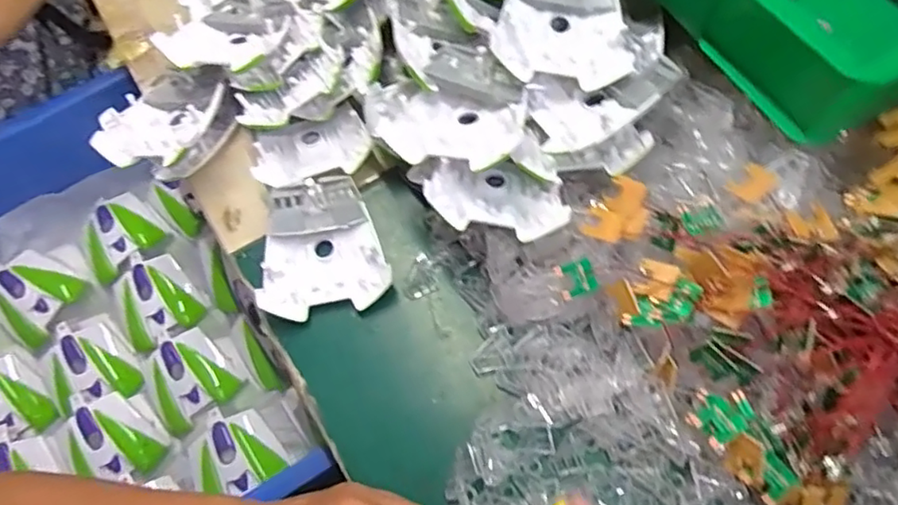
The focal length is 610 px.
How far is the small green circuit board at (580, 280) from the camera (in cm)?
42.7
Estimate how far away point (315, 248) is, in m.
0.475
